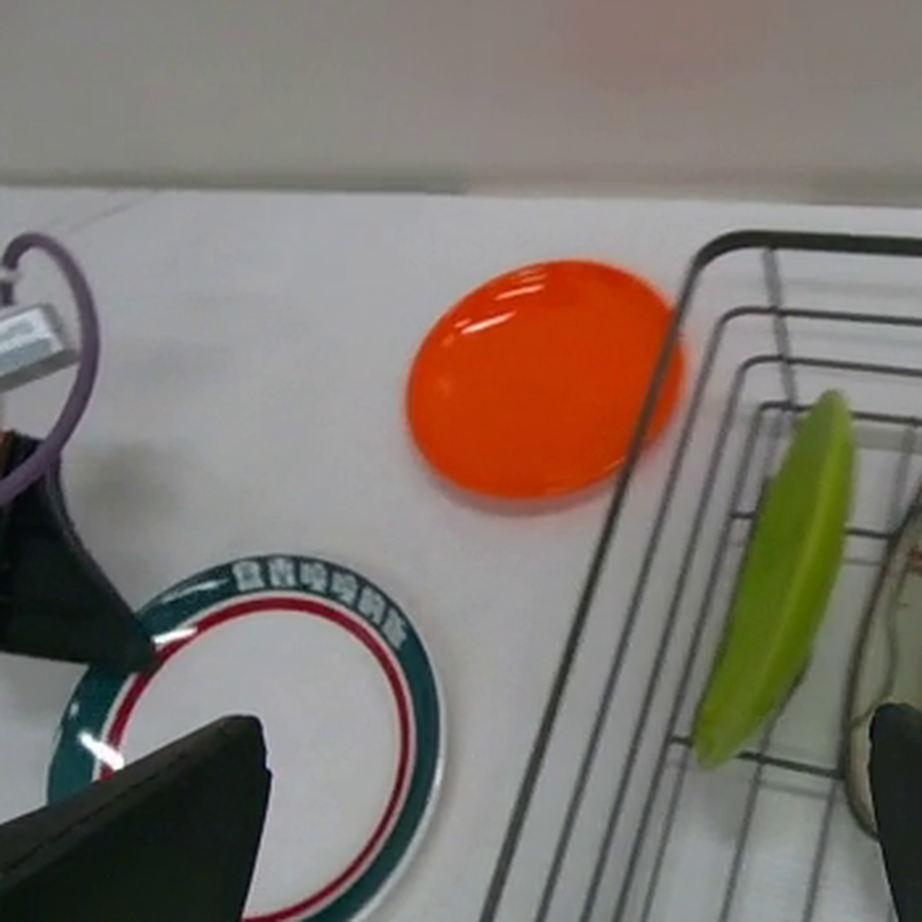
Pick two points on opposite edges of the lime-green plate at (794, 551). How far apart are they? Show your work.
Actual span ≈ 12.9 cm
Opposite edges: (733, 754), (841, 396)
Span in the image = √((841 - 733)² + (754 - 396)²) = 374 px
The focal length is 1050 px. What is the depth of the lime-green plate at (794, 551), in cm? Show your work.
Depth = focal length · actual span / span in the image = 1050 · 12.9 / 374 = 36.2 cm
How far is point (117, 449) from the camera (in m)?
0.609
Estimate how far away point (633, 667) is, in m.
0.476
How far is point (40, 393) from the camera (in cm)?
64.7
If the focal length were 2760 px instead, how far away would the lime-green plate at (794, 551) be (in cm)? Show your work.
Depth = focal length · actual span / span in the image = 2760 · 12.9 / 374 = 95.2 cm
